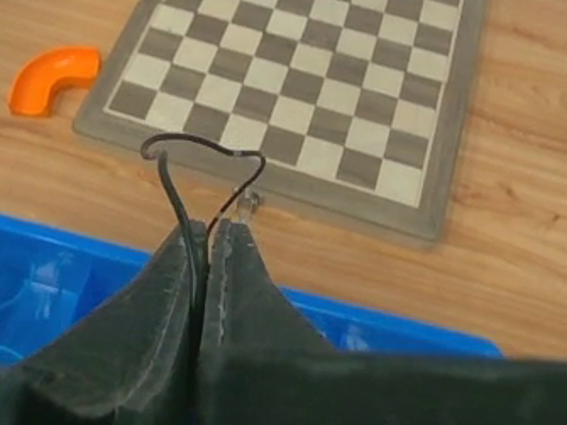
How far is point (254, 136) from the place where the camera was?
0.56 meters

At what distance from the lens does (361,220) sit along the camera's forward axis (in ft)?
1.79

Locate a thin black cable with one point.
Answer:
(170,187)

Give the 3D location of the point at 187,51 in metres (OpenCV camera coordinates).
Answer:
(-0.081, -0.134, 0.592)

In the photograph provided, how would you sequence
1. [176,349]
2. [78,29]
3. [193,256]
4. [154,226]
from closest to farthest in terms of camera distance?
[176,349] < [193,256] < [154,226] < [78,29]

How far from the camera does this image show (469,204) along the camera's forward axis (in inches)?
22.94

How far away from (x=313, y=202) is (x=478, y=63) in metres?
0.22

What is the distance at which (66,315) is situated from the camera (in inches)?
19.71

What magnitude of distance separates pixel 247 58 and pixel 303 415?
22.79 inches

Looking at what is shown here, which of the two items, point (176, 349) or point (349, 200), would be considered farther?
point (349, 200)

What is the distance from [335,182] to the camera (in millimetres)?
551

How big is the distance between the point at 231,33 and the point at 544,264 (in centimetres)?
30.9

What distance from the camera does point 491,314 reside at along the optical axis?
0.54 m

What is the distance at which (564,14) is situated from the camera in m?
0.69

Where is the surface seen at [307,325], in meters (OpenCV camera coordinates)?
(0.003, 0.013, 0.090)

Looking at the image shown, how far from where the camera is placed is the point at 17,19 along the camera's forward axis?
0.62m

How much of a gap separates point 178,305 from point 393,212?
45.7cm

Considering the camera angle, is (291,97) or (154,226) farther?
(291,97)
